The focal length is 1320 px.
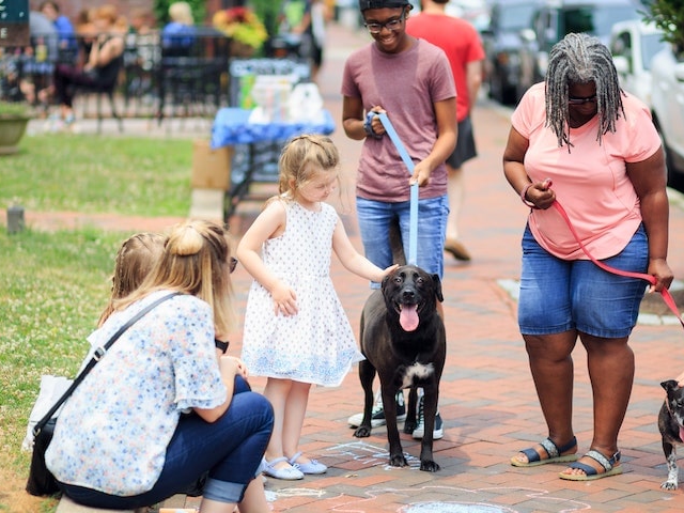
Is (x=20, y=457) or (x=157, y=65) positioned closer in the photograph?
(x=20, y=457)

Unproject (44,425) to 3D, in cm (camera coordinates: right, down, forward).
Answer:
(-99, 56, 441)

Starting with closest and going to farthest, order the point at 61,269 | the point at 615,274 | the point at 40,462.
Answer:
the point at 40,462, the point at 615,274, the point at 61,269

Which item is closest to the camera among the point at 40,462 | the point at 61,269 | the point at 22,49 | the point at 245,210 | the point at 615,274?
the point at 40,462

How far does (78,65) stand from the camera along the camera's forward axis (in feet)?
62.2

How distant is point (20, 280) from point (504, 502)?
13.3ft

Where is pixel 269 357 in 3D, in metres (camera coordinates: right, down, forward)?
(-0.30, 0.41, 5.44)

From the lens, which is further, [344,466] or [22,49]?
[22,49]

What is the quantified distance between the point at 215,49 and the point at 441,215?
49.0 feet

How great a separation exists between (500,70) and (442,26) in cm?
1603

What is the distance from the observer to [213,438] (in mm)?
4370

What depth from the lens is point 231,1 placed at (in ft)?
116

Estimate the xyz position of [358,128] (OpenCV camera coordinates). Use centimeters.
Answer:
(8, -61, 630)

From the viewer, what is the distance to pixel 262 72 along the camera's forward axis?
14.5 meters

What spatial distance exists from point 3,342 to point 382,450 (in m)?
2.11

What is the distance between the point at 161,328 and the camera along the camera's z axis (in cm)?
421

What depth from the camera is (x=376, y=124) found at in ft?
20.1

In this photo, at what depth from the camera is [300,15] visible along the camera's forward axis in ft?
98.5

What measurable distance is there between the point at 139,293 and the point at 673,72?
995 centimetres

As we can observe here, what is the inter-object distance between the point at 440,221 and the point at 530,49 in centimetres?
1678

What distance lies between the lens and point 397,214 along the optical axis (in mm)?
6250

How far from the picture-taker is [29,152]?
15.1 m

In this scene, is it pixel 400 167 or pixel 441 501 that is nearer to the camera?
pixel 441 501
